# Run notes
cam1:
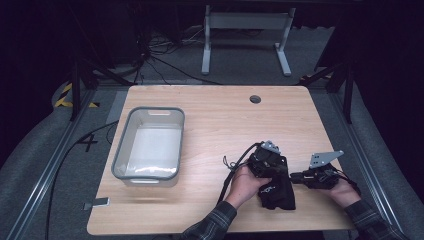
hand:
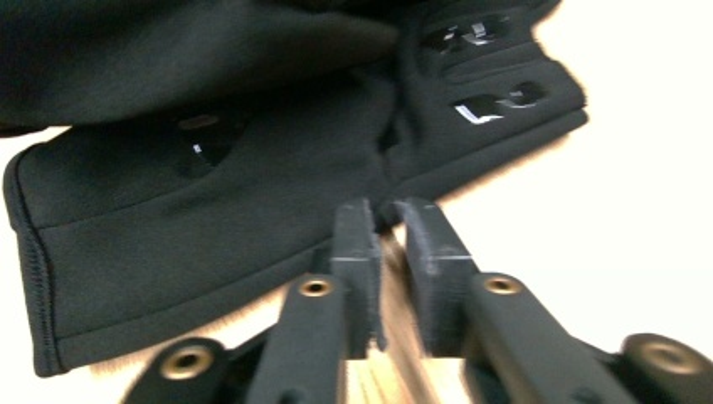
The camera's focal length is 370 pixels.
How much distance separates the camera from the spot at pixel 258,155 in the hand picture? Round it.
5 inches.
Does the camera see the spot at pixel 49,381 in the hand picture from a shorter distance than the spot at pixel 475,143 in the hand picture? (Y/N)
Y.
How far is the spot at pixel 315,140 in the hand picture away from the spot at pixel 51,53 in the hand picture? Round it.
3 inches.
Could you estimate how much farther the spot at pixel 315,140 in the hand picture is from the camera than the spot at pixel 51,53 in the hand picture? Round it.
2 inches.
